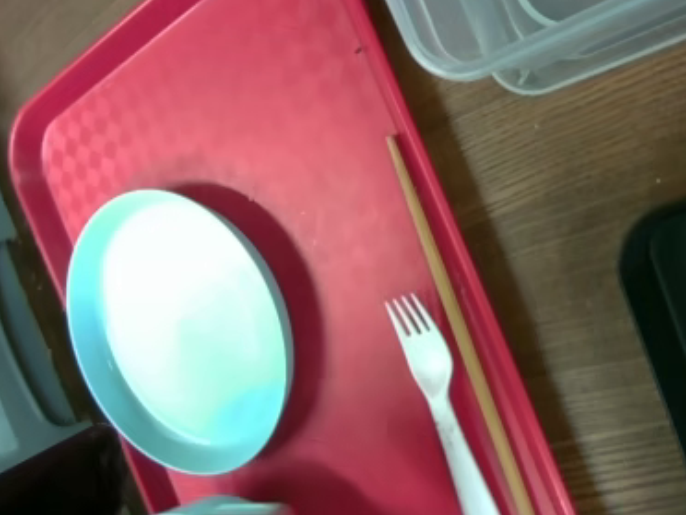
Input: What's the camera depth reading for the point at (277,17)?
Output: 0.329 m
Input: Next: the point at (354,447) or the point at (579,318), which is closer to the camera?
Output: The point at (579,318)
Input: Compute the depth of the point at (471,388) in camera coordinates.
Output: 0.308 m
